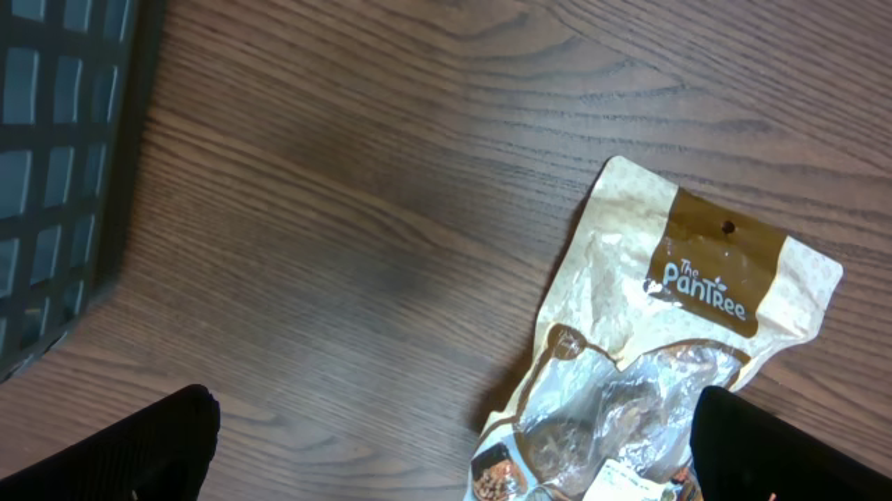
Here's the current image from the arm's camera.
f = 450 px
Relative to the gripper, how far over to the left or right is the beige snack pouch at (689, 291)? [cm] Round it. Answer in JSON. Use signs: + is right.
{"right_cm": 13}
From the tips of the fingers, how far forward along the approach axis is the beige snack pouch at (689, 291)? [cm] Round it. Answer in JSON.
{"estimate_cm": 14}
